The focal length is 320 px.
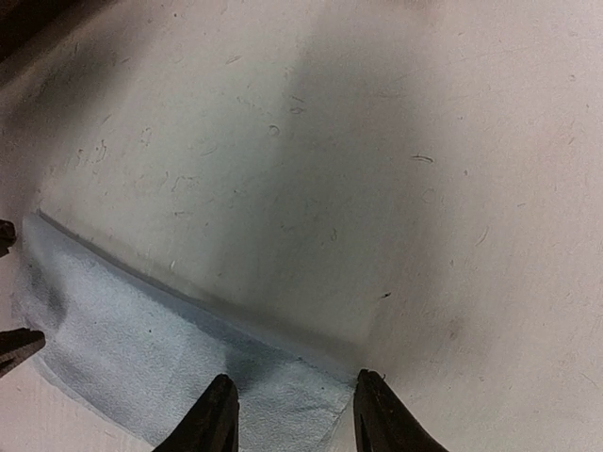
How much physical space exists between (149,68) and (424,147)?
102 millimetres

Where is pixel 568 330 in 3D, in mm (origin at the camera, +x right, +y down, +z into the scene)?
(105, 40, 89)

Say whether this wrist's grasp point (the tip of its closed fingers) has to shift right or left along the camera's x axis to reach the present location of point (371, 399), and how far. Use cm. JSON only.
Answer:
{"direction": "right", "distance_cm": 2.1}

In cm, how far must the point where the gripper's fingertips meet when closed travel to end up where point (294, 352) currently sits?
1.2

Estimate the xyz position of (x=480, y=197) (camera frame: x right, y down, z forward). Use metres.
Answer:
(0.060, -0.010, 0.093)

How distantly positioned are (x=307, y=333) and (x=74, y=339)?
94 mm

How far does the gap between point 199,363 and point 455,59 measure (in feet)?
0.451

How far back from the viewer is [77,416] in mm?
106

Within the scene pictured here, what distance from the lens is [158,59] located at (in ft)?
0.338

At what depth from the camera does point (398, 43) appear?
96 mm

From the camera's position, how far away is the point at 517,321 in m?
0.091

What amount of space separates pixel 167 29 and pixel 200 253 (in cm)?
8.7

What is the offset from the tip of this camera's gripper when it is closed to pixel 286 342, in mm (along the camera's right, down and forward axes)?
(-3, -15, 4)

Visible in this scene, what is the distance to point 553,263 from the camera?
0.090 meters

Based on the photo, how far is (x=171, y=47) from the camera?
0.103 meters

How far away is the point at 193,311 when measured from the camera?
0.101 metres

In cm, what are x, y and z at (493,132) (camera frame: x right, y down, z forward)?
(6.7, -3.2, 9.3)

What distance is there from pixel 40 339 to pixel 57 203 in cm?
5.4

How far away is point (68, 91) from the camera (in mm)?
107

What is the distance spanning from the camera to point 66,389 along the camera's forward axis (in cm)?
10.6

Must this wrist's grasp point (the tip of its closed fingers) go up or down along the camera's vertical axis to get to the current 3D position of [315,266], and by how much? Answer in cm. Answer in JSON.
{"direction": "up", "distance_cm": 3.9}

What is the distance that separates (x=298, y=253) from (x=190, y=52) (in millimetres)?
81
